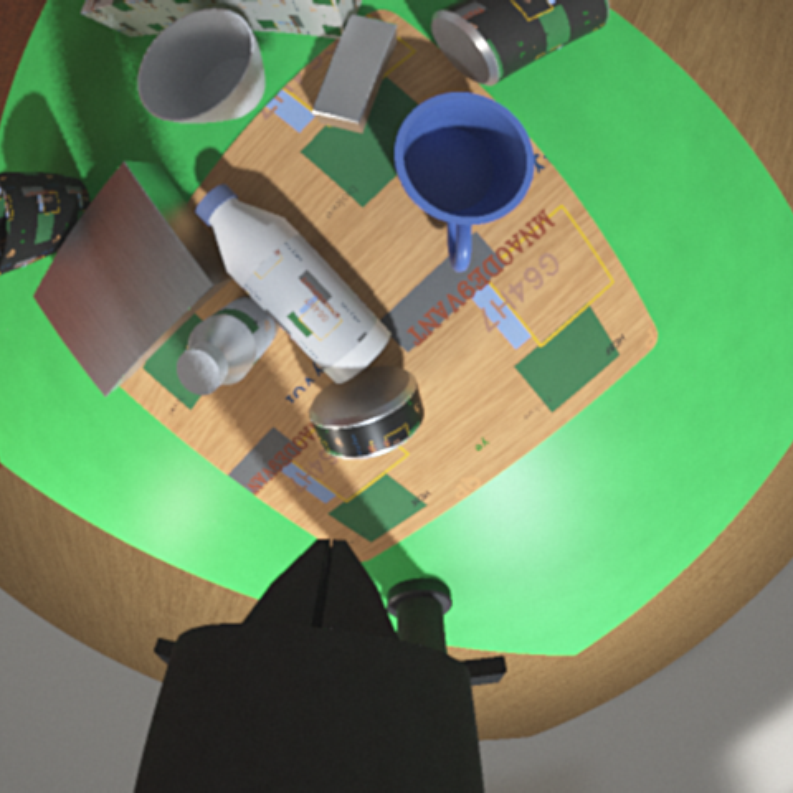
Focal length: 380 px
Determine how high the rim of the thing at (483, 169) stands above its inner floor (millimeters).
65
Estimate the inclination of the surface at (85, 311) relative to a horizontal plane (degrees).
0
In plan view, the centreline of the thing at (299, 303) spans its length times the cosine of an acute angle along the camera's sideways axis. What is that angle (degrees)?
50
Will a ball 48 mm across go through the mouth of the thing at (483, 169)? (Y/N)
Y.
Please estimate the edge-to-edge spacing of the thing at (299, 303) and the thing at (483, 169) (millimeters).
66
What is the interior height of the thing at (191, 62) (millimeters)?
66
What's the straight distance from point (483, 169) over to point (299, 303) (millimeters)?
167
